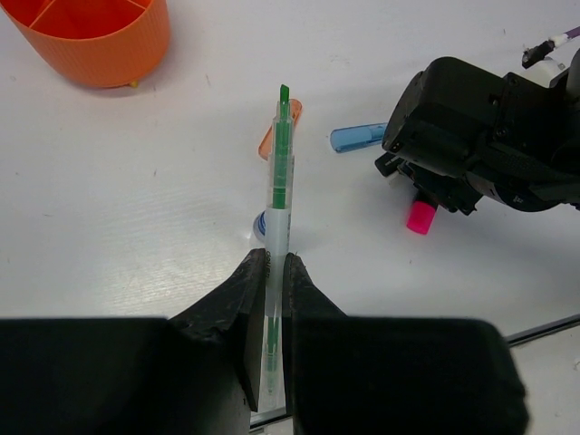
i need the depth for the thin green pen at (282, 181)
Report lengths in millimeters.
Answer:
136 mm
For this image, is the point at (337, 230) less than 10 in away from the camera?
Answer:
no
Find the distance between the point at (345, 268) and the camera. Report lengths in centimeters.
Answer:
40.0 cm
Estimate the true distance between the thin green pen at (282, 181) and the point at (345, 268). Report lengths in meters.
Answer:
0.280 m
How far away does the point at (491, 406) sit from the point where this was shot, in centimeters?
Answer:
2.9 cm
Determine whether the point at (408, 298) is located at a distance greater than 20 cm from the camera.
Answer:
yes
